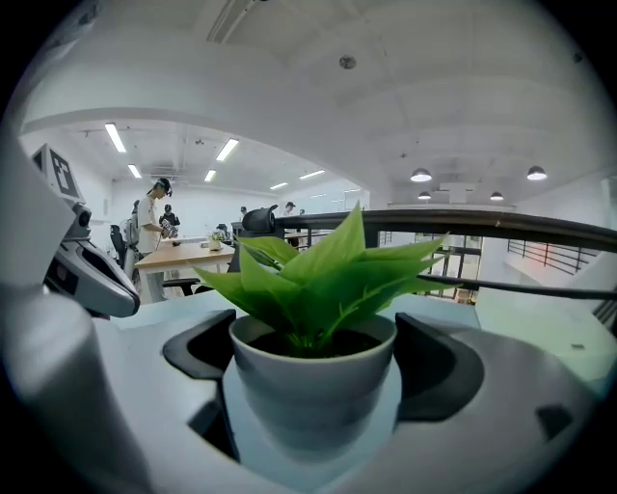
Q1. how far the point at x=415, y=186 from the point at x=355, y=135
Report lengths in centimetres. Round it. Leave out the unit.
A1. 371

Q2. What's the camera depth reading for the point at x=353, y=178 in centimetres? Round it. Leave out the unit.
A2. 355

Q3. Give the depth of the point at x=355, y=135 relative to the camera. Report lengths in centimetres. Round it. Leave out the unit.
A3. 296

